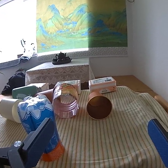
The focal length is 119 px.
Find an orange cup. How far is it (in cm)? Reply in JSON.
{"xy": [99, 108], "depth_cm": 34.6}
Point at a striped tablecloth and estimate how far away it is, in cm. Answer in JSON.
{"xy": [109, 144], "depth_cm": 23.4}
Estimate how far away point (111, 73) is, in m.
1.90
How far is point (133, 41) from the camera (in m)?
1.72
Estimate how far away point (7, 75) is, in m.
1.70
